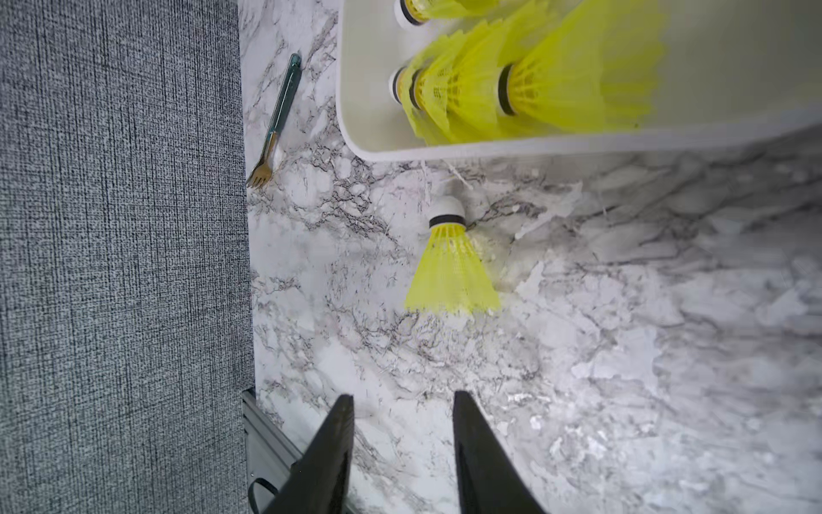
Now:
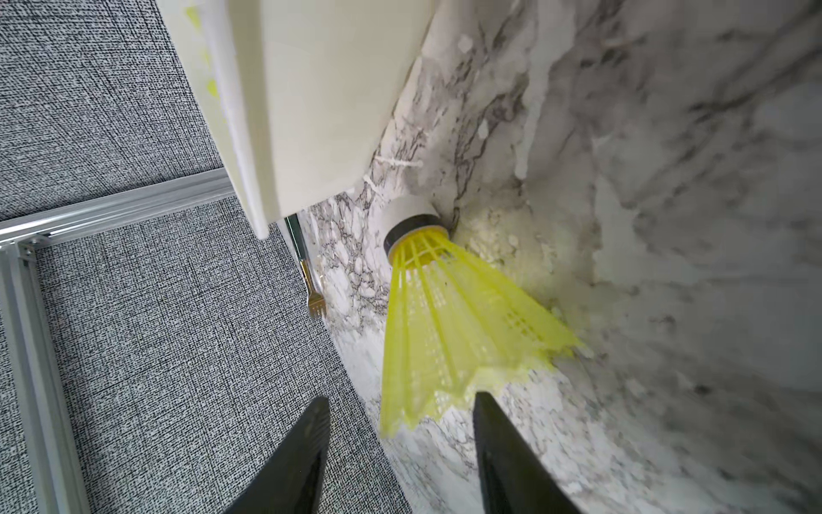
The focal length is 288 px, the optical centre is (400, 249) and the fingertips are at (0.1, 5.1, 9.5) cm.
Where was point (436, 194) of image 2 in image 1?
[469, 208]
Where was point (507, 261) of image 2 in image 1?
[483, 262]
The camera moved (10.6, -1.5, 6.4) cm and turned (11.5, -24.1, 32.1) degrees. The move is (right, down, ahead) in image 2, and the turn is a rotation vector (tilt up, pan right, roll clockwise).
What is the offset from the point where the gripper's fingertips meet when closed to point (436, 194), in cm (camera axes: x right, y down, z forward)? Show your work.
In image 1: (469, 208)
Lens distortion: small
Corrected for the turn = (469, 208) rotated by (-11.5, 24.1, -32.1) degrees = (586, 189)
Parallax in x = 586 - 436 = 150 px
Pixels from centre = 586 - 400 = 186 px
Depth = (focal length · move right - pixels from centre · move ahead) / parallax = (288 · 10.6 - 186 · 6.4) / 150 = (3052.8 - 1190.4) / 150 = 1862.4 / 150 = 12.4 cm
Right of the camera ≈ 1.5 cm
Down from the camera ≈ -2.2 cm
Offset = (right, down, depth) - fingertips = (1.5, -2.2, 12.4) - (0.1, 5.1, 9.5) = (1.4, -7.3, 2.9) cm
Between the fingers? no
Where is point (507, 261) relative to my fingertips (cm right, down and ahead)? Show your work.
In image 1: (483, 262)
Lens distortion: small
Corrected for the turn = (483, 262) rotated by (-11.5, 24.1, -32.1) degrees = (649, 230)
Parallax in x = 649 - 507 = 142 px
Pixels from centre = 649 - 400 = 249 px
Depth = (focal length · move right - pixels from centre · move ahead) / parallax = (288 · 10.6 - 249 · 6.4) / 142 = (3052.8 - 1593.6) / 142 = 1459.2 / 142 = 10.3 cm
Right of the camera = (x - centre x) · depth / focal length = (507 - 400) · 10.3 / 288 = 3.8 cm
Down from the camera = (y - centre y) · depth / focal length = (261 - 249) · 10.3 / 288 = 0.4 cm
Offset = (right, down, depth) - fingertips = (3.8, 0.4, 10.3) - (0.1, 5.1, 9.5) = (3.7, -4.7, 0.8) cm
Between the fingers? no
